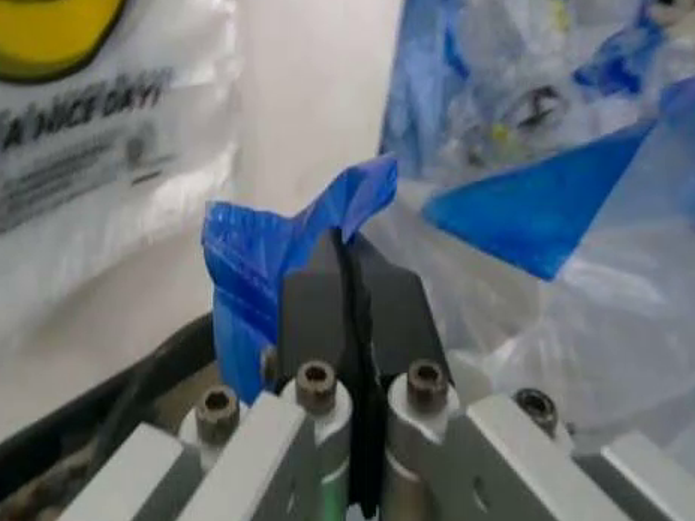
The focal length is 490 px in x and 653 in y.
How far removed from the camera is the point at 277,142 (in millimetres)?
595

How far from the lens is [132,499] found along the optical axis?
6.2 cm

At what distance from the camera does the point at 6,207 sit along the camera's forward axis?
30.5cm

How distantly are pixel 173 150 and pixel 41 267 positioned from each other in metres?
0.141

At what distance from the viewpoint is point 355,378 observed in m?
0.094

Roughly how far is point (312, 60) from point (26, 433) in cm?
43.9

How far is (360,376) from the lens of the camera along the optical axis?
0.310ft

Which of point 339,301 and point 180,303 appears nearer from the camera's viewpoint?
point 339,301

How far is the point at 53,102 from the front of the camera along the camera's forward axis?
323mm

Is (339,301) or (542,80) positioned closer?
(339,301)

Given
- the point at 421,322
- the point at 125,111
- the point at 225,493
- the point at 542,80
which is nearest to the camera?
the point at 225,493

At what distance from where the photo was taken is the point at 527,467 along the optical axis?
67mm

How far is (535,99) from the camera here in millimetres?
902

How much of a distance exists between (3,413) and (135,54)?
0.283 m

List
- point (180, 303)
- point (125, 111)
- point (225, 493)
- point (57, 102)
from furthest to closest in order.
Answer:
point (180, 303)
point (125, 111)
point (57, 102)
point (225, 493)

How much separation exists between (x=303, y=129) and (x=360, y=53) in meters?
0.119

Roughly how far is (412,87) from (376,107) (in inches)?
10.13

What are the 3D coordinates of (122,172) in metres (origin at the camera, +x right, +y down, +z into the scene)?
(-0.190, -0.055, 0.392)

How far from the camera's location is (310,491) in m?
0.079

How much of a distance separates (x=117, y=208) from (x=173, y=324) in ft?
0.623

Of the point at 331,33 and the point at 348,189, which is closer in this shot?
the point at 348,189

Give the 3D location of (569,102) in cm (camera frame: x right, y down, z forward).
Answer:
(38.2, -20.5, 88.1)

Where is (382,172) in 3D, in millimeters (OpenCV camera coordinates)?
(10, -20, 151)
